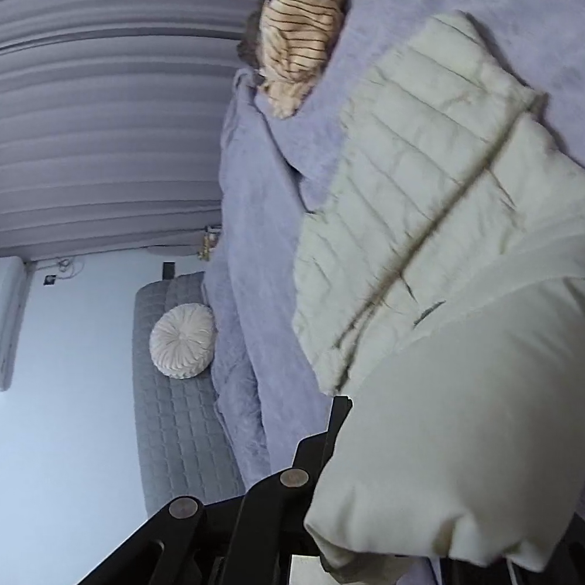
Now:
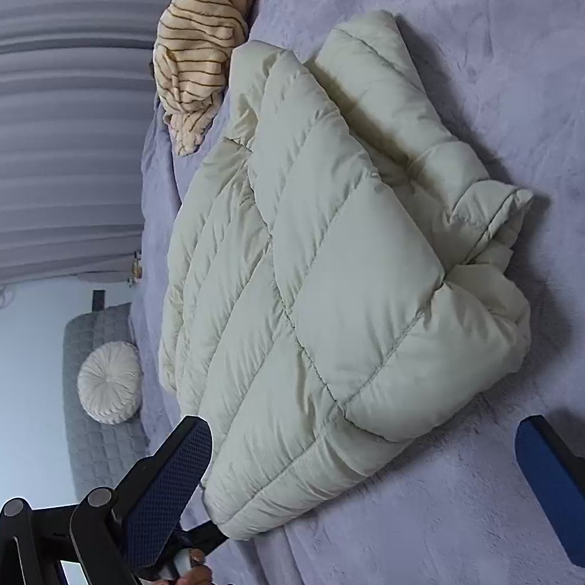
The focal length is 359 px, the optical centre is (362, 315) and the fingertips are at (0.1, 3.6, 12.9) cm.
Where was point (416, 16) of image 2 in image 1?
[478, 14]
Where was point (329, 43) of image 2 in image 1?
[429, 27]
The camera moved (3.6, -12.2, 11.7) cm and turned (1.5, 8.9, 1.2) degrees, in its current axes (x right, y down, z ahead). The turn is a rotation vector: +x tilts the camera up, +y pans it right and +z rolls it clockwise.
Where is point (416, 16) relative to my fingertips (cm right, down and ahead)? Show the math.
In image 1: (478, 14)
Lens distortion: too large to triangulate
Depth: about 12.9 cm
Right of the camera: about 2.6 cm
Down from the camera: about -14.7 cm
From the fingertips = (right, down, depth) - fingertips = (2.6, -14.7, 12.9) - (0.1, 3.6, 12.9) = (2.5, -18.3, 0.0) cm
Would the fingertips close on that exact spot? no
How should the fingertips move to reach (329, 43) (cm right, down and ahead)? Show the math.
In image 1: (429, 27)
Lens distortion: too large to triangulate
Depth: about 14.4 cm
Right of the camera: about -1.7 cm
Down from the camera: about -13.9 cm
From the fingertips = (right, down, depth) - fingertips = (-1.7, -13.9, 14.4) - (0.1, 3.6, 12.9) = (-1.8, -17.5, 1.5) cm
Would the fingertips close on that exact spot? no
